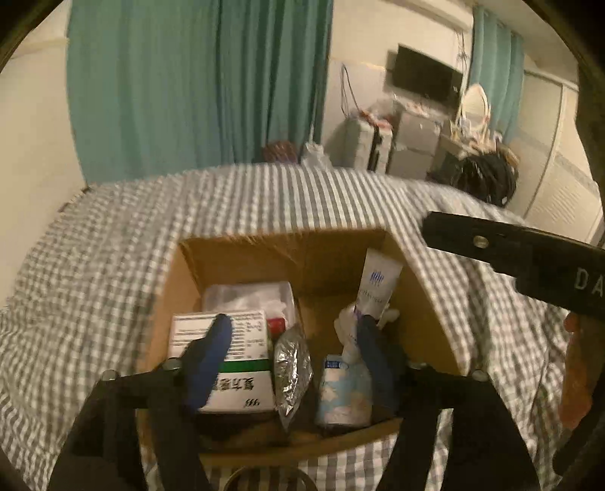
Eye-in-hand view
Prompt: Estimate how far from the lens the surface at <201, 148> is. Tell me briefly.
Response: Measured from the camera, the surface at <201, 148> is 1.442 m away.

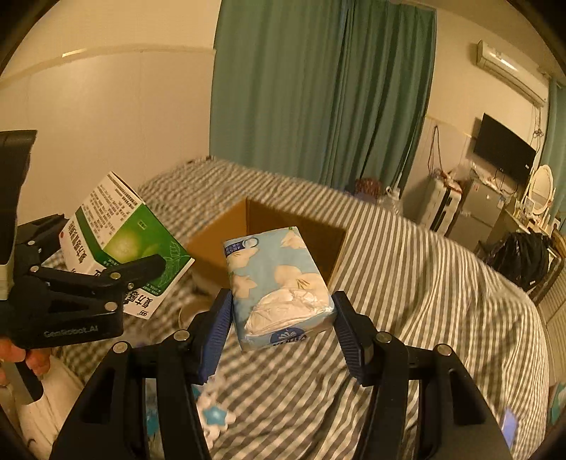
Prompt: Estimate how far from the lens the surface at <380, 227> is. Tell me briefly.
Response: Measured from the camera, the surface at <380, 227> is 0.553 m away.

